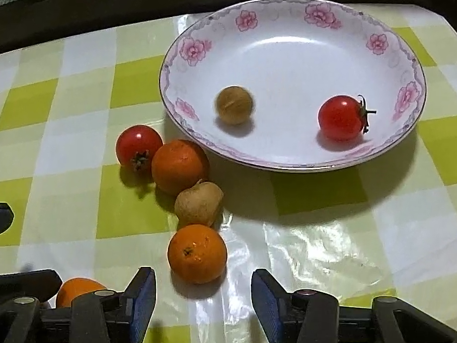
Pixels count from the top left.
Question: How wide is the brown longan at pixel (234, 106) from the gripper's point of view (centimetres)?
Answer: 2.5 centimetres, roughly.

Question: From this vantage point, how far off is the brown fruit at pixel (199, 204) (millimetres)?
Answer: About 198 millimetres.

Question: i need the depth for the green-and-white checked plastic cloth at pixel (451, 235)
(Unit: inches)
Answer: Approximately 7.2 inches.

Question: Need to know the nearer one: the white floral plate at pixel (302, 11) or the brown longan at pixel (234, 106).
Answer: The brown longan is closer to the camera.

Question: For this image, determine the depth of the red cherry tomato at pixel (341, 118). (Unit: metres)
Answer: 0.209 metres, roughly.

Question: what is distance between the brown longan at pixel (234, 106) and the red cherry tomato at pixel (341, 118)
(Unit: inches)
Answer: approx 2.7 inches

